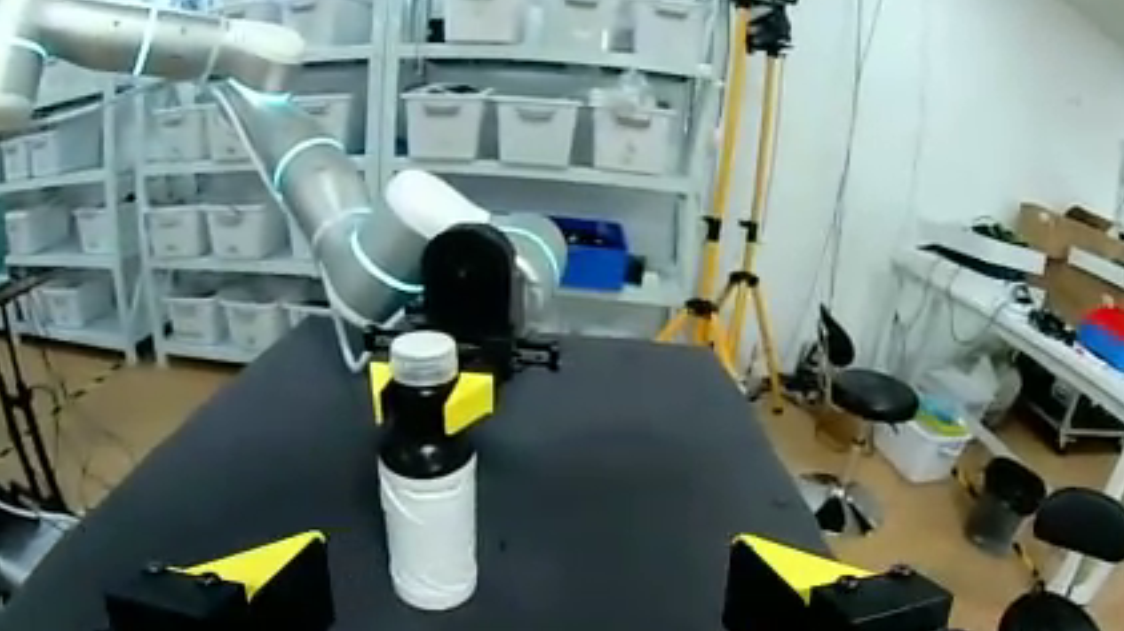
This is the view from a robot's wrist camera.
How wide does the bottle measure? [centimetres]
=> 6.0 centimeters
